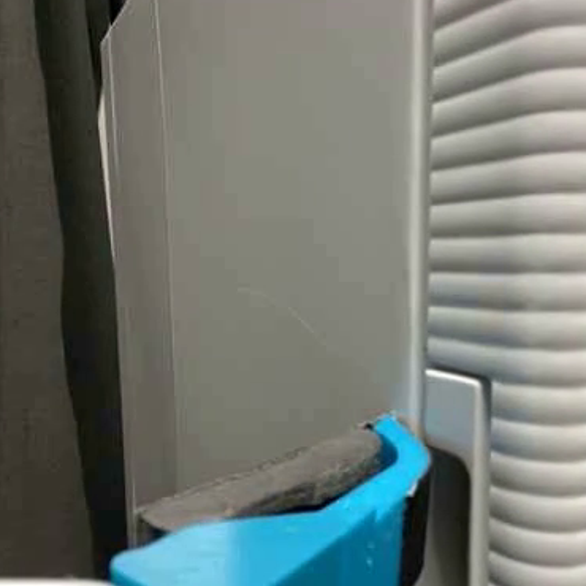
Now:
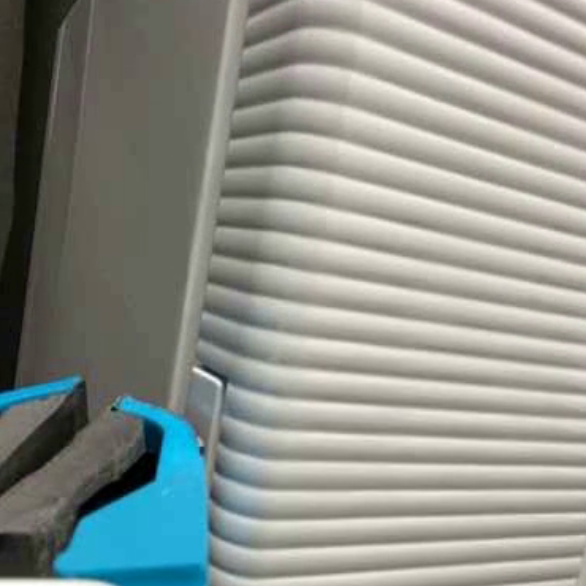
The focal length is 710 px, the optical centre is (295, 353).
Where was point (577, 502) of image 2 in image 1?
out of view
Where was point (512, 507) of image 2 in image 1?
out of view
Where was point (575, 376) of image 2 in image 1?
out of view
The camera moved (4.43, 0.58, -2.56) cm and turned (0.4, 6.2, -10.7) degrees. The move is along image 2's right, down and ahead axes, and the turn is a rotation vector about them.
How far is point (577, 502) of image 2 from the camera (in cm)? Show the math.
Match in image 1: out of view, so can't triangulate
Estimated depth ≈ 21.1 cm
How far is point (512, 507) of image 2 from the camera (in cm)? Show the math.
Match in image 1: out of view, so can't triangulate
Estimated depth ≈ 19.8 cm
